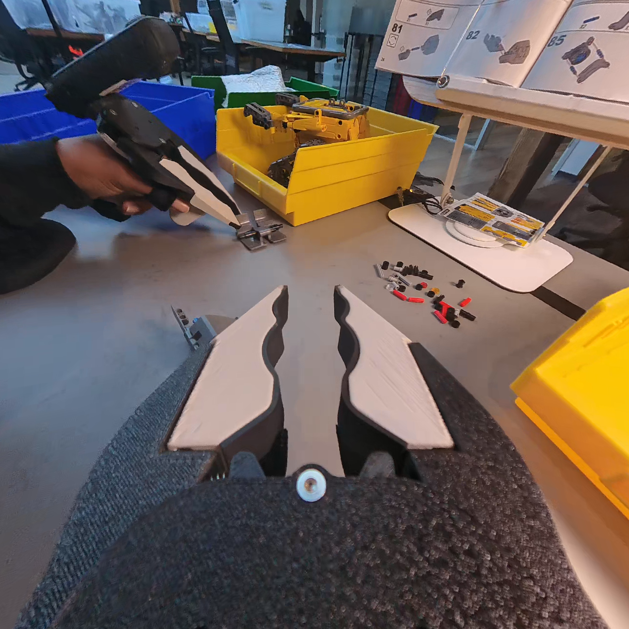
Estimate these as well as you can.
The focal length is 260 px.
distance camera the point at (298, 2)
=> Depth: 468.8 centimeters.
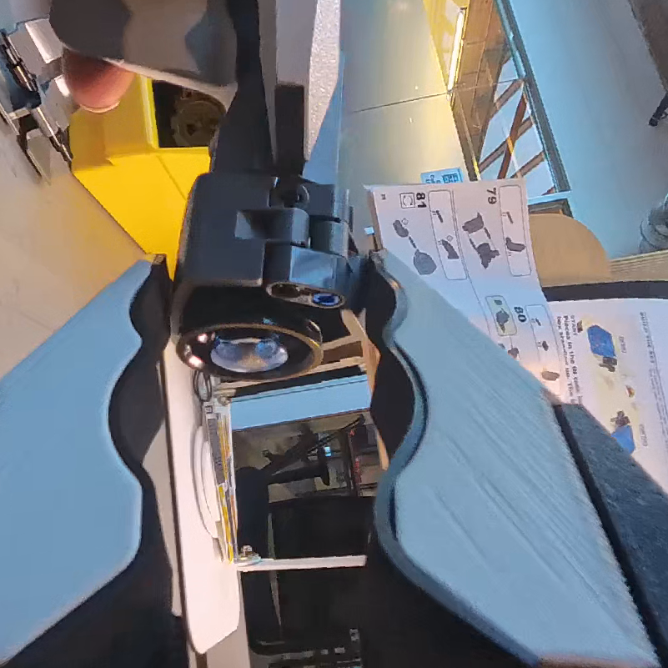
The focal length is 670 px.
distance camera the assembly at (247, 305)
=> Depth: 12.7 centimeters.
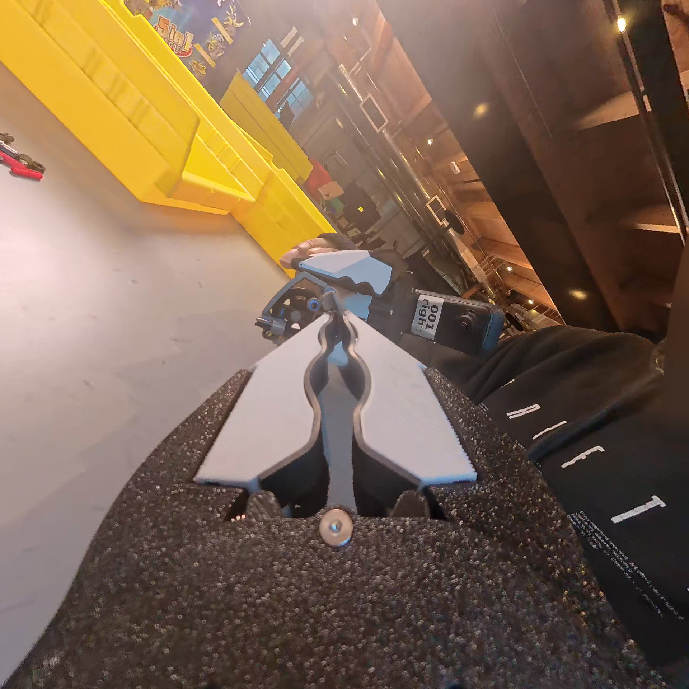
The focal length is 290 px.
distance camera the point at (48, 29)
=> Depth: 23.6 centimeters.
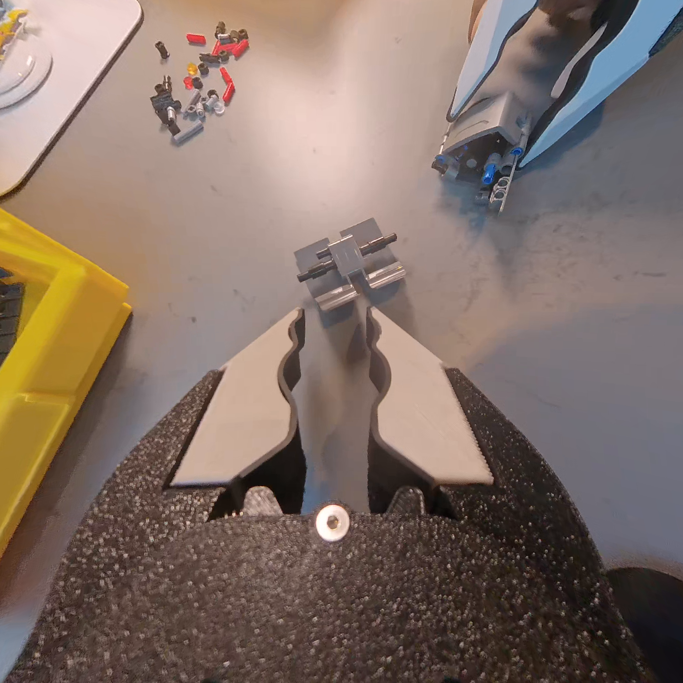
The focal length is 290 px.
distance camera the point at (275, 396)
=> Depth: 8.5 centimeters.
